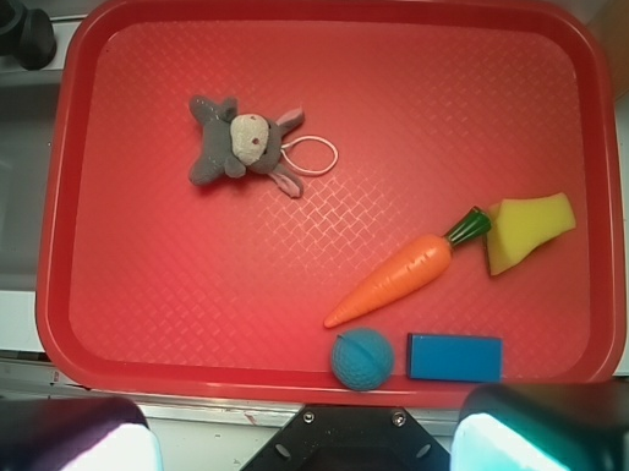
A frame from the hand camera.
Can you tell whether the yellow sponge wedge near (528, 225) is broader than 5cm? no
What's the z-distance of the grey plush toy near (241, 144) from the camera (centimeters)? around 26.8cm
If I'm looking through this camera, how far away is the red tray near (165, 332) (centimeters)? around 29.2cm
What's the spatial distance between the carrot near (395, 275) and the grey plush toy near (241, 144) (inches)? around 5.3in
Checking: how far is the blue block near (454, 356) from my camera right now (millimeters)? around 269mm
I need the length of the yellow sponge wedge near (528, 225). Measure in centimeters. around 6.1cm
